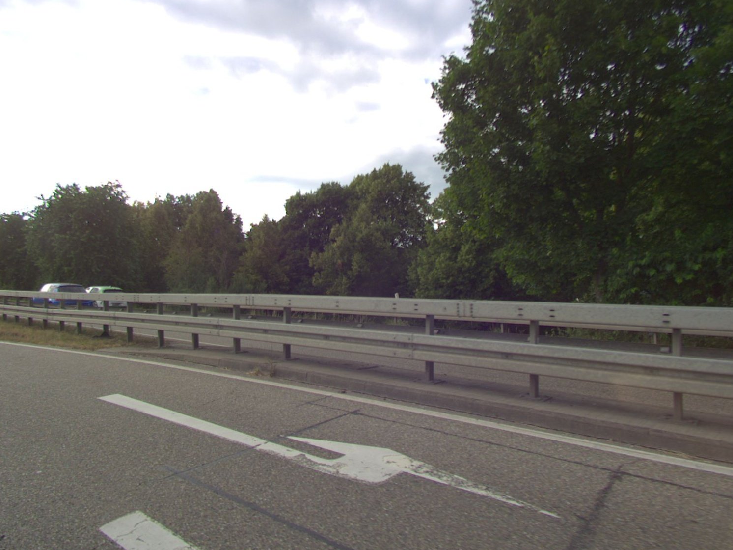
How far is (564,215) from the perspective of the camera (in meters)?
15.7

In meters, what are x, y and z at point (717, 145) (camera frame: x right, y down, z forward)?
(10.02, -3.64, 14.95)

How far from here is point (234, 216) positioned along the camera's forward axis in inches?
2515

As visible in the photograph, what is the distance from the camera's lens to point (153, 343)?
437 inches

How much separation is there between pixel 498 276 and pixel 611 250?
40.7 feet

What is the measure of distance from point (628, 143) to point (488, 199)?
4.77 meters

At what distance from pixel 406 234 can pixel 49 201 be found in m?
29.9

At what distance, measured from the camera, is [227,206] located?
60491mm

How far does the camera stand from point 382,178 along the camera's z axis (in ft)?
140

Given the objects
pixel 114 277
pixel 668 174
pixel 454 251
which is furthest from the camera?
pixel 114 277

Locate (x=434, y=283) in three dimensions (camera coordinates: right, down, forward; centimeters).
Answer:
(397, 48, 2937)

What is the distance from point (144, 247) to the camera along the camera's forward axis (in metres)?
43.4

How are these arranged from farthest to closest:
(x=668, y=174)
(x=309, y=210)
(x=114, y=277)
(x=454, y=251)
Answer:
(x=309, y=210)
(x=114, y=277)
(x=454, y=251)
(x=668, y=174)

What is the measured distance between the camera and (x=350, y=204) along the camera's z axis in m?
44.2

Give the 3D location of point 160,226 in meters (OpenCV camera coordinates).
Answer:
(-23.94, -5.52, 55.09)

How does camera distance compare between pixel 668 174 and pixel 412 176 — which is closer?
pixel 668 174

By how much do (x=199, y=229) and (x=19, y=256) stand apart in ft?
66.0

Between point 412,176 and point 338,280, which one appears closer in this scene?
point 338,280

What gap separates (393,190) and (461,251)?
1248 cm

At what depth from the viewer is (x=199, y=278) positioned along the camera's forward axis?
103 feet

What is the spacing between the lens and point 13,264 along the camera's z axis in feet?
161

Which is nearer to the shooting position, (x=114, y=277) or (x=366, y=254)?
(x=366, y=254)

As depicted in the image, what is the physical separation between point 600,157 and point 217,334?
11.2 metres
